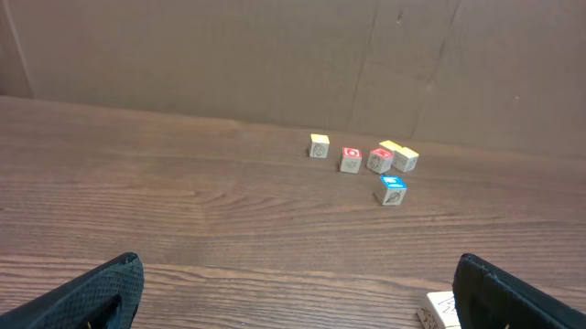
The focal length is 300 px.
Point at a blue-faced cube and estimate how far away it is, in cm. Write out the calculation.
Position in the image: (391, 191)
Opposite edges: (386, 205), (395, 176)
Span in pixels = √((395 - 386)² + (205 - 176)²) = 30 px
Actual span ≈ 4.3 cm
Depth = focal length · actual span / span in pixels = 300 · 4.3 / 30 = 43.0 cm
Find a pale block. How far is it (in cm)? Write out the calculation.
Position in the image: (351, 153)
Opposite edges: (348, 171), (352, 149)
Span in pixels = √((352 - 348)² + (171 - 149)²) = 22 px
Actual span ≈ 3.7 cm
Depth = focal length · actual span / span in pixels = 300 · 3.7 / 22 = 50.5 cm
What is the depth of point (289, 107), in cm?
60.8
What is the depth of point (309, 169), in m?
0.477
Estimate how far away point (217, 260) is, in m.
0.299
